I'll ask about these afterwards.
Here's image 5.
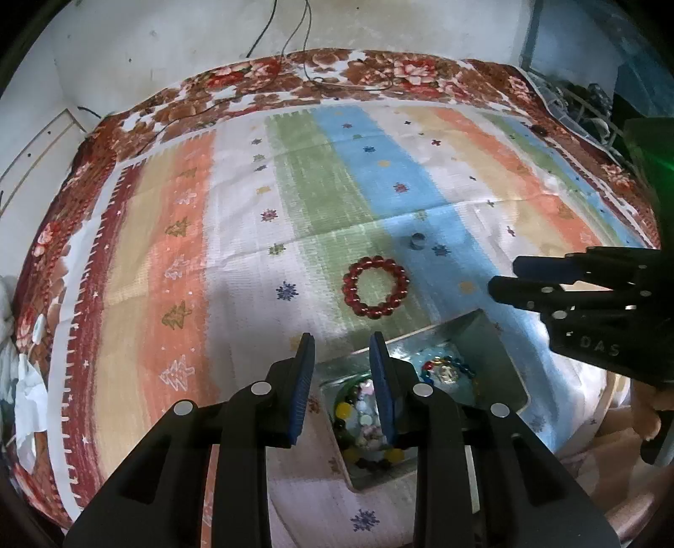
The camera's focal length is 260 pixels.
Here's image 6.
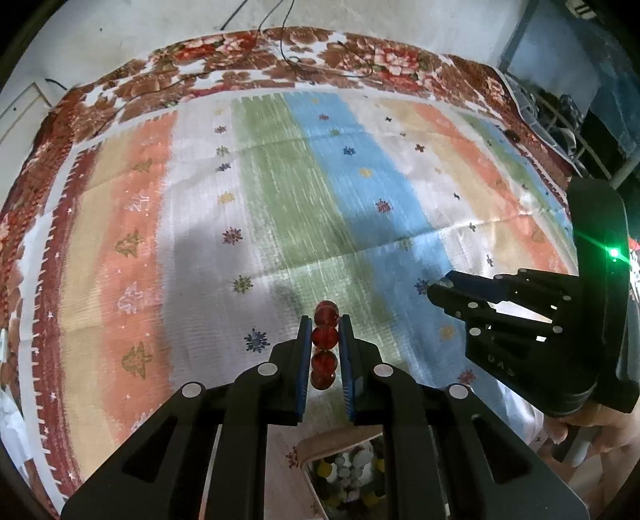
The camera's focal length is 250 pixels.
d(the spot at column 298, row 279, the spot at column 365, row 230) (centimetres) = 10.2
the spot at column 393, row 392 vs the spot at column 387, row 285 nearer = spot at column 393, row 392
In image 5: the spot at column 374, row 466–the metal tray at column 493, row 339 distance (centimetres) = 14.2
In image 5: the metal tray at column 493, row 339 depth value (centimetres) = 17.5
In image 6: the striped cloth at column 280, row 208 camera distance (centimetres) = 28.5
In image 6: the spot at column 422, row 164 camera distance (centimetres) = 37.1
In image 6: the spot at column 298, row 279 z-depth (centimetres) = 24.8
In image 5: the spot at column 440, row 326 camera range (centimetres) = 18.5
